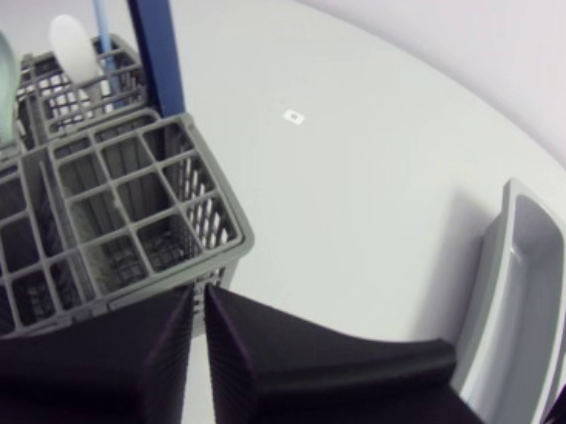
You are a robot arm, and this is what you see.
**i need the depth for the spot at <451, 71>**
18.5 in

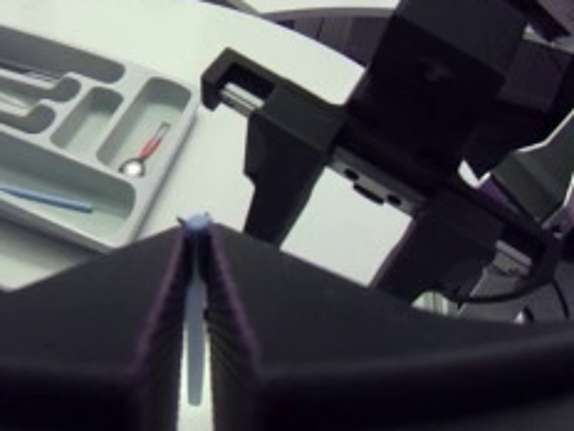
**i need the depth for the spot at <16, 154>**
20.2 in

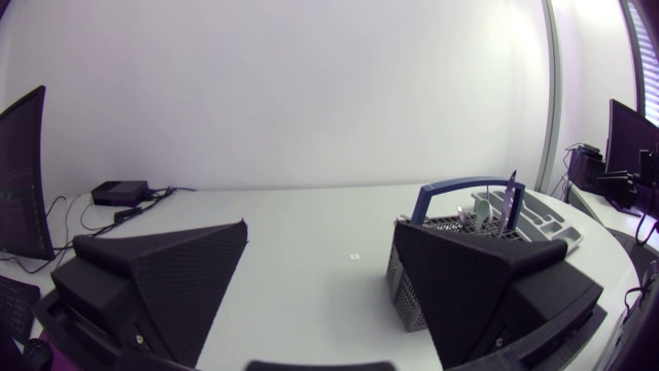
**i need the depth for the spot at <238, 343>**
9.8 in

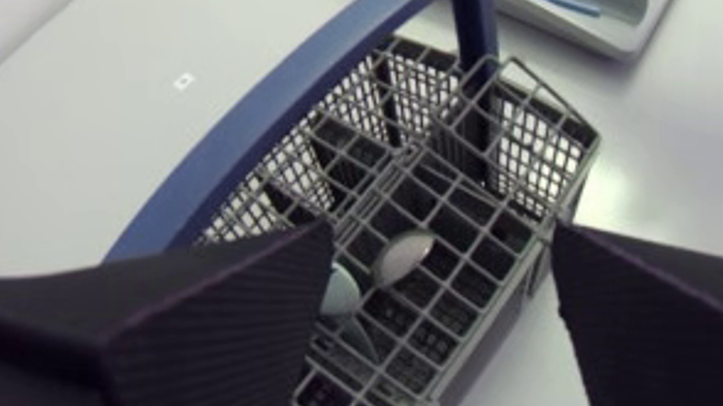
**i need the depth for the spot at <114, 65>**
20.4 in

